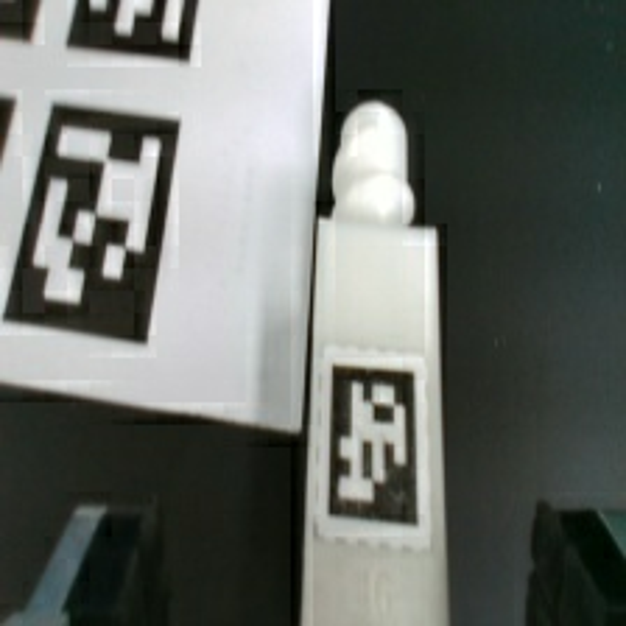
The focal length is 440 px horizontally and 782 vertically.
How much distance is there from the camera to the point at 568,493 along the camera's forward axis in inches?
4.96

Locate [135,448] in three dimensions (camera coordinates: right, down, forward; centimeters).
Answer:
(-5.4, 2.3, 13.1)

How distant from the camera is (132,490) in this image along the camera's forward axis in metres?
0.128

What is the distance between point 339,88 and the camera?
160mm

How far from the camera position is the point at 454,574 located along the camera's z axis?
0.398 ft

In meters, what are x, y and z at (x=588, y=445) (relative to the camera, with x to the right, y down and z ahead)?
(0.079, 0.023, 0.129)

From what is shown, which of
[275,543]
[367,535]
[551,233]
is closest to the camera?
[367,535]

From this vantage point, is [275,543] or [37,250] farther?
[37,250]

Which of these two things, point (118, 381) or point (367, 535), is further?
point (118, 381)

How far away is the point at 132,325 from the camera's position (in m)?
0.140

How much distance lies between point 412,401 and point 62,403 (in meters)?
0.105

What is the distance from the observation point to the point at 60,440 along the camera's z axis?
0.132m

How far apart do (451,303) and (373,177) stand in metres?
0.039

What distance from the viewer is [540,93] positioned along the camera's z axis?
15.7 centimetres

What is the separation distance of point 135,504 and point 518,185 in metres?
0.134

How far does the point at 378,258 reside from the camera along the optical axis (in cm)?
11.1

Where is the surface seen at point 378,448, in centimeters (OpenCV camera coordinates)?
(1.4, 1.8, 10.0)

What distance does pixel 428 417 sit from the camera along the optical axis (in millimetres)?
102

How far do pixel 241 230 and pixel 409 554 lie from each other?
82mm

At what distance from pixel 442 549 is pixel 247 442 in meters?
0.060

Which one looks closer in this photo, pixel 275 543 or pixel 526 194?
pixel 275 543

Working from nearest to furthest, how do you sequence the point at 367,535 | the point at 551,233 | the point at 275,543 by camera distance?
the point at 367,535 → the point at 275,543 → the point at 551,233
